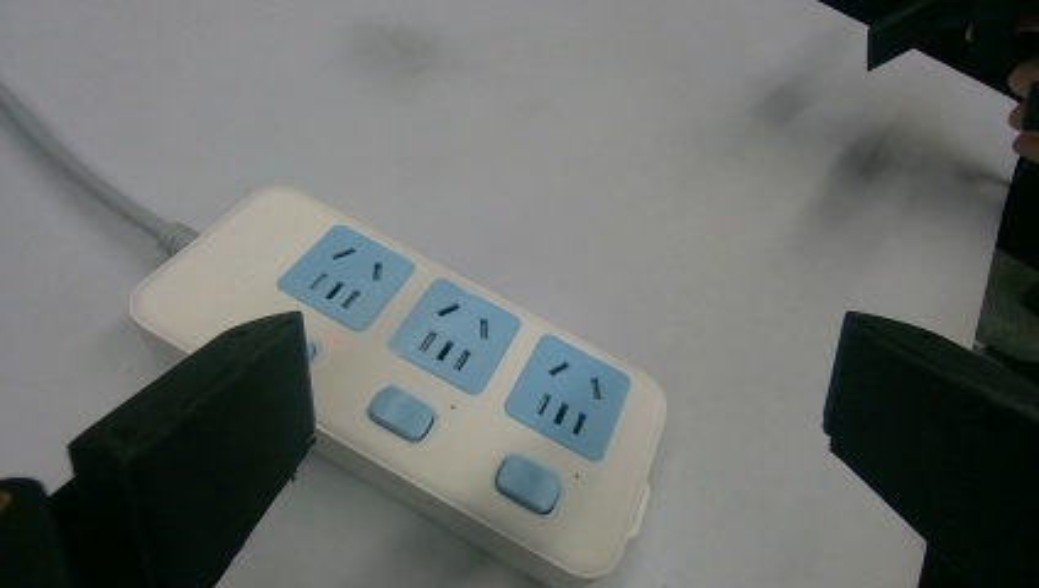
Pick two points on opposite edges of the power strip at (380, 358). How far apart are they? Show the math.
True size ~ 16.7 cm
Opposite edges: (187, 249), (644, 507)
Size in the image = sqrt((644 - 187)**2 + (507 - 249)**2) = 525 px
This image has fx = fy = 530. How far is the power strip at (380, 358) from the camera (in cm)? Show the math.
Distance from the camera = focal length * true size / size in the image = 530 * 16.7 / 525 = 16.9 cm
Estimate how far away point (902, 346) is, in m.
0.07
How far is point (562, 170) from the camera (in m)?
0.28
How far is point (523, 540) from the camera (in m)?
0.14
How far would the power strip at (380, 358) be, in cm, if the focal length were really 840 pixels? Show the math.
Distance from the camera = focal length * true size / size in the image = 840 * 16.7 / 525 = 26.7 cm
